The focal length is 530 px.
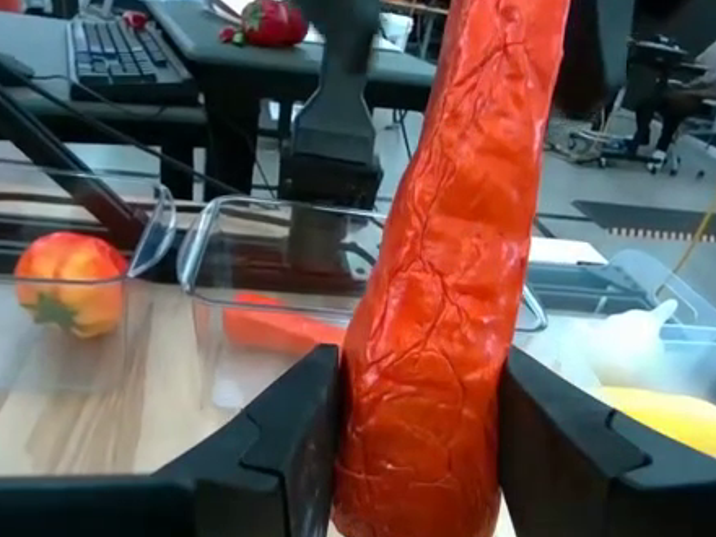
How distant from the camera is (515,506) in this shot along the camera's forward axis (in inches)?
3.37

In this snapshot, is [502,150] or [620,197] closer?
[502,150]

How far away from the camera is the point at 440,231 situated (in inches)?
3.72

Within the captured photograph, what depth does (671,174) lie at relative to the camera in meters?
4.98

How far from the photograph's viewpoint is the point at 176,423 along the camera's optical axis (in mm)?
352

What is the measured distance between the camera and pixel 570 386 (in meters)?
0.08

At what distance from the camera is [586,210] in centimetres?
368.5

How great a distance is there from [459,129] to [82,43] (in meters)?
1.10

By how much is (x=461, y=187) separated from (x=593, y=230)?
11.784ft

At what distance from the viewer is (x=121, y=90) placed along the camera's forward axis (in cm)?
78.9

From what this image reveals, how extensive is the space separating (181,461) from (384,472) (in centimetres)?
3.9

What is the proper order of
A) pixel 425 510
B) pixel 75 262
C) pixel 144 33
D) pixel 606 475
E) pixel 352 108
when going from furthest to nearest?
pixel 144 33, pixel 352 108, pixel 75 262, pixel 425 510, pixel 606 475

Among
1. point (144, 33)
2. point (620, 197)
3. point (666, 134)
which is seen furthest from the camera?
point (666, 134)

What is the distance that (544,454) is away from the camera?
0.07m

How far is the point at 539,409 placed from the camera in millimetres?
76

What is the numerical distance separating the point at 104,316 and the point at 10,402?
0.264 ft

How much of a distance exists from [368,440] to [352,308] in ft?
1.37

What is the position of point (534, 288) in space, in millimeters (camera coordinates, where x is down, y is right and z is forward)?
(22, 193, 579)

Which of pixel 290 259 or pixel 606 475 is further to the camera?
pixel 290 259

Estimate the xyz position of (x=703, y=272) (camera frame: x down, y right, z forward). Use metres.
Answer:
(0.025, 2.027, 3.080)

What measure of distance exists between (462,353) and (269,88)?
2.512 feet

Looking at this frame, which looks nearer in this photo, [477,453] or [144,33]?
[477,453]

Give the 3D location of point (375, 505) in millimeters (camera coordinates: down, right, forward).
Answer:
(41, 3, 90)
